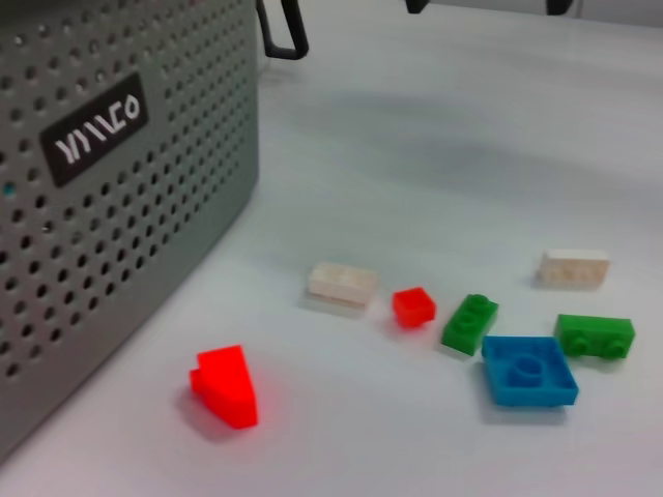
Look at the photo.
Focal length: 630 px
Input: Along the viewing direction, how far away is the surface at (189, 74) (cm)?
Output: 28.3 centimetres
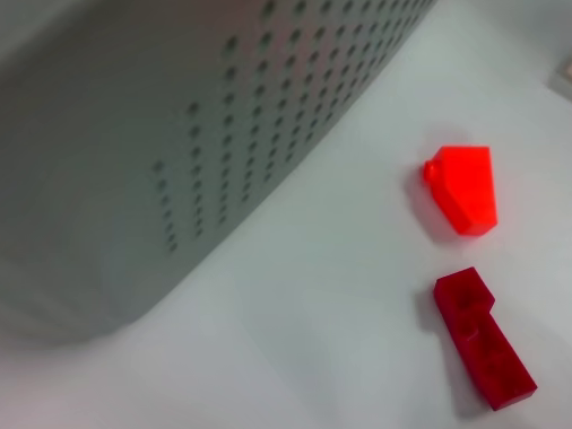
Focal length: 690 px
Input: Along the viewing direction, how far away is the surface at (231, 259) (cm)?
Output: 25.2 centimetres
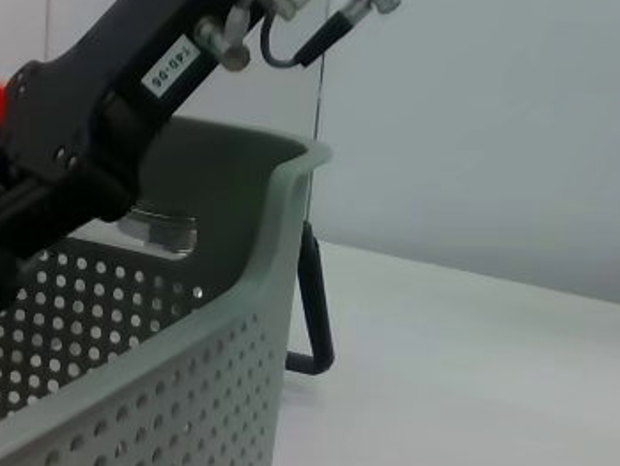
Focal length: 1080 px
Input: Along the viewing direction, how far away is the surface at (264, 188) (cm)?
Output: 44.3 centimetres
